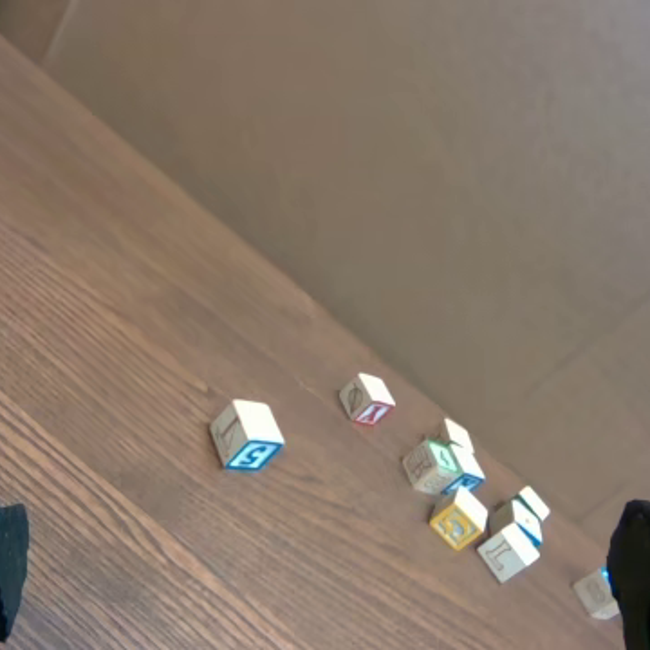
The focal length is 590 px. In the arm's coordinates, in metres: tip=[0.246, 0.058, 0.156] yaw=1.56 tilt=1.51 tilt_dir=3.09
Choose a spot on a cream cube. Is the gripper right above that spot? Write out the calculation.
Cream cube: pixel (244, 430)
Spot straight below the gripper: below the image
Offset right in the image ~ 0.067 m
Offset up in the image ~ 0.203 m
Image right, in the arm's axes = (cos(yaw), sin(yaw)) = (cos(1.56), sin(1.56)) = (0.011, 1.000)
Image up, in the arm's axes = (-sin(yaw), cos(yaw)) = (-1.000, 0.011)
Move = offset right * image right + offset up * image up = 0.067 * (0.011, 1.000) + 0.203 * (-1.000, 0.011) = (-0.202, 0.069) m
New position = tip + move = (0.246, 0.058) + (-0.202, 0.069) = (0.044, 0.127) m
Length of the move = sqrt((-0.202)**2 + 0.069**2) = 0.213 m
Lined up (within 0.02 m)? 0.213 >= 0.02, so no
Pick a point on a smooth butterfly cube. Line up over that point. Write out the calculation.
Smooth butterfly cube: pixel (461, 513)
Spot straight below the gripper: below the image
Offset right in the image ~ 0.262 m
Offset up in the image ~ 0.248 m
Image right, in the arm's axes = (cos(yaw), sin(yaw)) = (cos(1.56), sin(1.56)) = (0.011, 1.000)
Image up, in the arm's axes = (-sin(yaw), cos(yaw)) = (-1.000, 0.011)
Move = offset right * image right + offset up * image up = 0.262 * (0.011, 1.000) + 0.248 * (-1.000, 0.011) = (-0.245, 0.265) m
New position = tip + move = (0.246, 0.058) + (-0.245, 0.265) = (0.001, 0.323) m
Length of the move = sqrt((-0.245)**2 + 0.265**2) = 0.361 m
Already lined up (within 0.02 m)? 0.361 >= 0.02, so no
